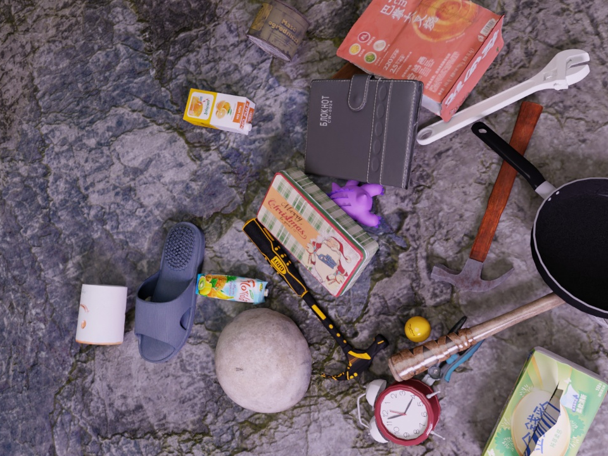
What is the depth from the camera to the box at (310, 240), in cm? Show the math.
Edges: (270, 185), (360, 274)
Physical size across the view ≈ 20.6 cm
Size in the image = sqrt((360 - 270)^2 + (274 - 185)^2) = 127 px
Focal length ≈ 580 px
Depth = focal length * physical size / size in the image = 580 * 20.6 / 127 = 94.1 cm
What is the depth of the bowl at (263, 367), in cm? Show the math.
Edges: (262, 308), (262, 413)
Physical size across the view ≈ 17.2 cm
Size in the image = 413 - 308 = 105 px
Depth = focal length * physical size / size in the image = 580 * 17.2 / 105 = 95.0 cm
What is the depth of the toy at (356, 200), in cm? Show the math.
Edges: (330, 194), (382, 193)
Physical size across the view ≈ 8.5 cm
Size in the image = sqrt((382 - 330)^2 + (194 - 193)^2) = 52 px
Depth = focal length * physical size / size in the image = 580 * 8.5 / 52 = 94.8 cm
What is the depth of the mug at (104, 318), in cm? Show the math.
Edges: (101, 285), (101, 344)
Physical size across the view ≈ 11.0 cm
Size in the image = 344 - 285 = 59 px
Depth = focal length * physical size / size in the image = 580 * 11.0 / 59 = 108.1 cm
